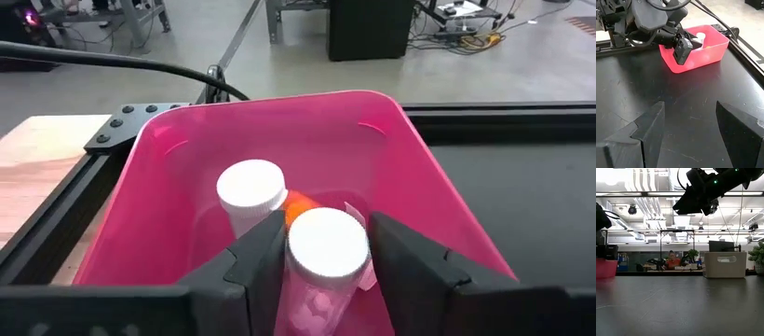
> How far should the end effector advance along its axis to be level with the pink bin at (x=409, y=173)? (Unit: cm) No need to be exact.
3
> Relative to the hand, does the pink bin at (x=409, y=173) fall on the left or right?
right
